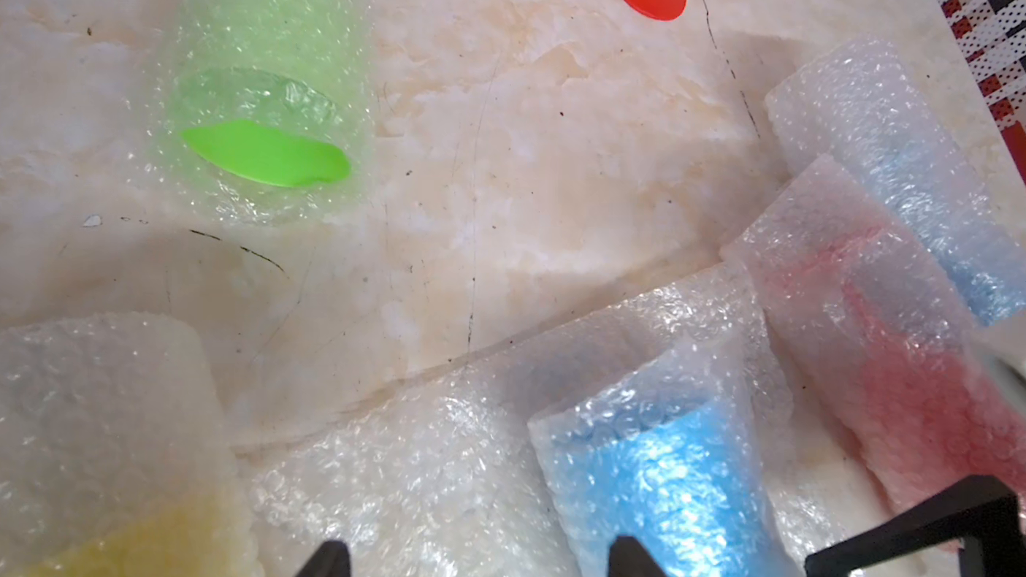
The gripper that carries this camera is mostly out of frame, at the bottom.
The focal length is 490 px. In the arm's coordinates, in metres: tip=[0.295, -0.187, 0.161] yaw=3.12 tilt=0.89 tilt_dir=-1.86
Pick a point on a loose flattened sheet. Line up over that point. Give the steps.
Loose flattened sheet: pixel (435, 497)
Where the gripper would land: (379, 524)
Error right in the image ≈ 0.026 m
Error up in the image ≈ 0.010 m
Image right, in the arm's axes = (cos(yaw), sin(yaw)) = (cos(3.12), sin(3.12)) = (-1.000, 0.022)
Image up, in the arm's axes = (-sin(yaw), cos(yaw)) = (-0.022, -1.000)
Move = error right · image right + error up · image up = 0.026 · (-1.000, 0.022) + 0.010 · (-0.022, -1.000) = (-0.026, -0.009) m
New position = tip + move = (0.295, -0.187) + (-0.026, -0.009) = (0.269, -0.196) m
Distance to move = √((-0.026)² + (-0.009)²) = 0.028 m
Already lined up (within 0.02 m)? 0.028 ≥ 0.02, so no
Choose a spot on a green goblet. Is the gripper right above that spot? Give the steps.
Green goblet: pixel (269, 6)
Where the gripper would land: (379, 524)
Error right in the image ≈ -0.068 m
Error up in the image ≈ 0.184 m
Image right, in the arm's axes = (cos(yaw), sin(yaw)) = (cos(3.12), sin(3.12)) = (-1.000, 0.022)
Image up, in the arm's axes = (-sin(yaw), cos(yaw)) = (-0.022, -1.000)
Move = error right · image right + error up · image up = -0.068 · (-1.000, 0.022) + 0.184 · (-0.022, -1.000) = (0.064, -0.185) m
New position = tip + move = (0.295, -0.187) + (0.064, -0.185) = (0.359, -0.372) m
Distance to move = √(0.064² + (-0.185)²) = 0.196 m
Lined up (within 0.02 m)? 0.196 ≥ 0.02, so no
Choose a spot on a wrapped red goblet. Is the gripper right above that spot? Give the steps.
Wrapped red goblet: pixel (905, 368)
Where the gripper would land: (379, 524)
Error right in the image ≈ 0.280 m
Error up in the image ≈ 0.072 m
Image right, in the arm's axes = (cos(yaw), sin(yaw)) = (cos(3.12), sin(3.12)) = (-1.000, 0.022)
Image up, in the arm's axes = (-sin(yaw), cos(yaw)) = (-0.022, -1.000)
Move = error right · image right + error up · image up = 0.280 · (-1.000, 0.022) + 0.072 · (-0.022, -1.000) = (-0.282, -0.066) m
New position = tip + move = (0.295, -0.187) + (-0.282, -0.066) = (0.013, -0.253) m
Distance to move = √((-0.282)² + (-0.066)²) = 0.290 m
Lined up (within 0.02 m)? 0.290 ≥ 0.02, so no
